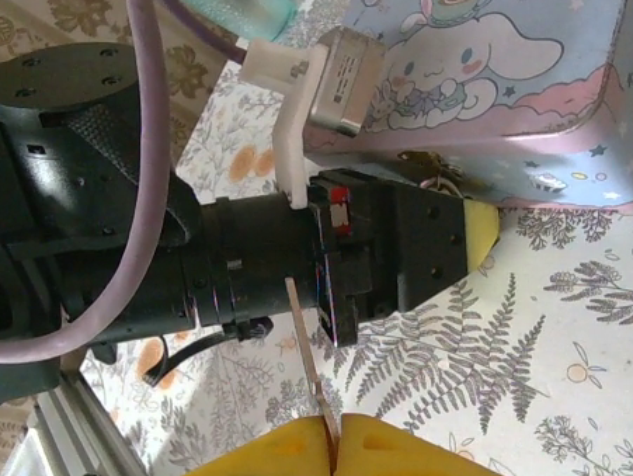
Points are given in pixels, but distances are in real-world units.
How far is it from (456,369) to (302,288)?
0.098 meters

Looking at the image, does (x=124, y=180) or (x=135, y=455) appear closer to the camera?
(x=124, y=180)

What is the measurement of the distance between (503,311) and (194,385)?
26.8cm

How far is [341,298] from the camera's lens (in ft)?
0.715

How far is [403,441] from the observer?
0.267ft

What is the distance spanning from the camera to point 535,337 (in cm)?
25.3

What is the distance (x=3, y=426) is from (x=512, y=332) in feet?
2.092

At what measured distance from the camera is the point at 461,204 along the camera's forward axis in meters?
0.241

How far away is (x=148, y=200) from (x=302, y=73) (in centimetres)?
10.6

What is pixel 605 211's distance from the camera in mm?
251

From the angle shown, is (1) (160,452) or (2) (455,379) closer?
(2) (455,379)

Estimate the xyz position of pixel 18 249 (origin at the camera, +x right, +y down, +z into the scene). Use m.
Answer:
(-0.102, 0.004, 0.187)

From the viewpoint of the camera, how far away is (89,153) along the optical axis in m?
0.172

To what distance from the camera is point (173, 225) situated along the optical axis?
20.5 centimetres

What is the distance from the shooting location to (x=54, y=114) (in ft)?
0.544

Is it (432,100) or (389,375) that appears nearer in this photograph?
(432,100)

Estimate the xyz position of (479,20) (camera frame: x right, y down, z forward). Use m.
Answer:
(0.075, -0.100, 0.250)
